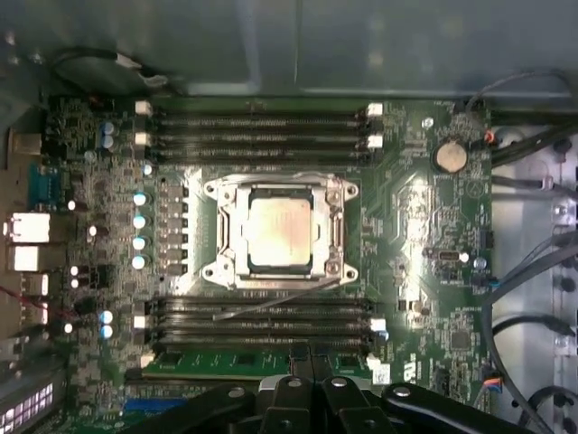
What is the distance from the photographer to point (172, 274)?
232 mm

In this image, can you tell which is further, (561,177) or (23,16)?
(561,177)

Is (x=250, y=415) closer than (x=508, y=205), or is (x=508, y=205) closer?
(x=250, y=415)

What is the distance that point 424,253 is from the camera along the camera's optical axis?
0.240m

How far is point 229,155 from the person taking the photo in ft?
0.785

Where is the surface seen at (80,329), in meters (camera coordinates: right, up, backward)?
(-0.137, -0.072, -0.237)

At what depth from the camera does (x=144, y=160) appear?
0.228 meters

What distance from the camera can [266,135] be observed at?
24.0 centimetres

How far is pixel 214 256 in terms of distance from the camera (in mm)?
238

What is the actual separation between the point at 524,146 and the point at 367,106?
117 millimetres

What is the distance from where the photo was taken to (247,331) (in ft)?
0.771

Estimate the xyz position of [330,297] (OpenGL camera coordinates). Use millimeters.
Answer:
(29, -50, -238)

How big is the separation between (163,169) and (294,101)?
0.099 metres

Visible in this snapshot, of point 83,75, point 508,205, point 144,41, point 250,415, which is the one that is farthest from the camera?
point 508,205

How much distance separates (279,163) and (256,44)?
7.8cm

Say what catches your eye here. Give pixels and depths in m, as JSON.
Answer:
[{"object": "silvery square cpu", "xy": [281, 231], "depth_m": 0.231}]

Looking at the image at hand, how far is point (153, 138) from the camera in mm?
229

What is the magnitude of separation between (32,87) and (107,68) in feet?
0.130
